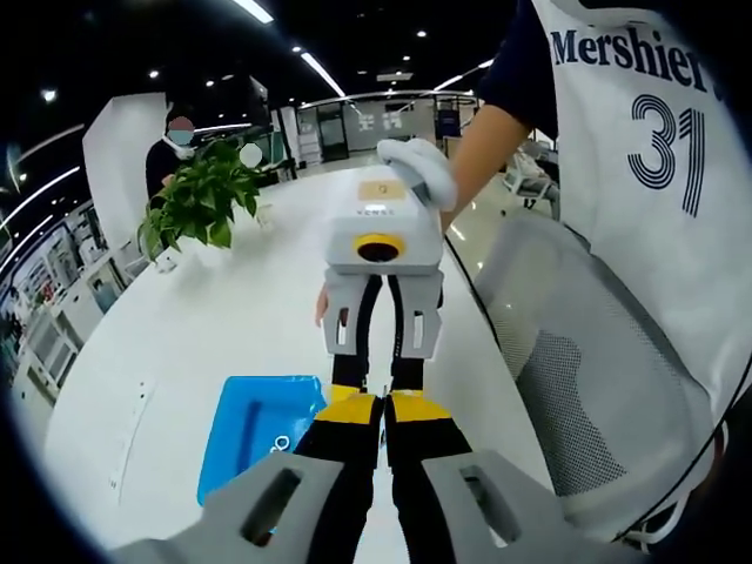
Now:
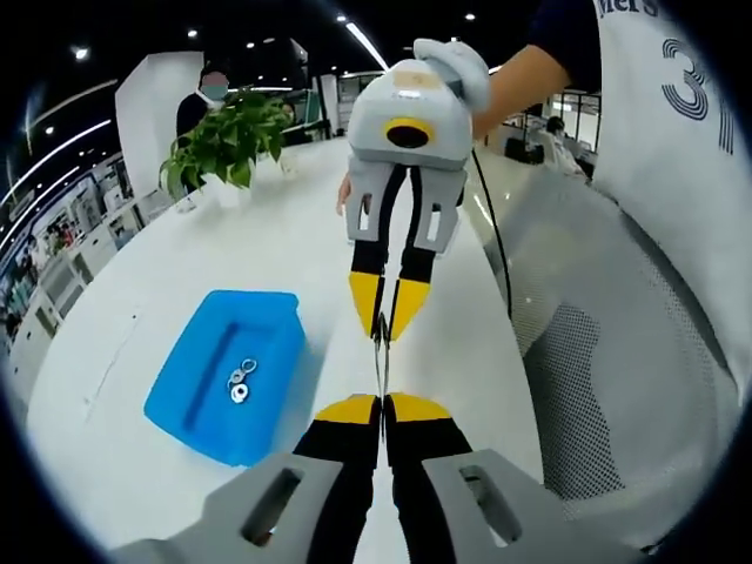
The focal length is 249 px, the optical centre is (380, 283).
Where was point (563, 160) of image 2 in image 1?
[525, 166]
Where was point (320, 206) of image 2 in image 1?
[300, 261]
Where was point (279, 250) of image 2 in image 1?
[268, 315]
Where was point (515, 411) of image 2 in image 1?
[506, 442]
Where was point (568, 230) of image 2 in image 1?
[541, 261]
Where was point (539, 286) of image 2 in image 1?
[519, 317]
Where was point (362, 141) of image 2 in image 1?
moved
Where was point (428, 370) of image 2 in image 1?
hidden
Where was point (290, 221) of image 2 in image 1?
[274, 281]
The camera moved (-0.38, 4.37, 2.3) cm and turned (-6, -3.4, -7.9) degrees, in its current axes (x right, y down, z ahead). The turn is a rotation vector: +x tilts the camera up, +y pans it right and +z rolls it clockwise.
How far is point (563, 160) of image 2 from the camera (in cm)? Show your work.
Same point in image 1: (525, 166)
Lens distortion: too large to triangulate
Estimated depth ~ 160.1 cm
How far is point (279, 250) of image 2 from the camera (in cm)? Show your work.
Same point in image 1: (268, 315)
Lens distortion: too large to triangulate
Estimated depth ~ 41.1 cm
